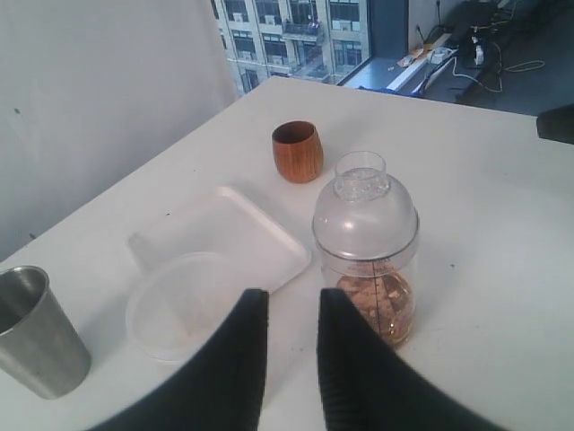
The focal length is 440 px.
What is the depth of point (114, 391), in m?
0.47
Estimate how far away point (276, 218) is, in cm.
62.7
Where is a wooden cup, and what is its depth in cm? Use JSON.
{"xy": [297, 151], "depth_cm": 65.2}
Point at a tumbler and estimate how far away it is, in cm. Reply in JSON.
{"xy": [32, 333], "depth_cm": 40.7}
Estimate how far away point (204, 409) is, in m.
0.06
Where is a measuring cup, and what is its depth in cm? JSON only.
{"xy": [368, 287], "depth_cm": 35.8}
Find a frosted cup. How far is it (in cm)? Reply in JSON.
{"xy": [174, 305], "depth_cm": 53.8}
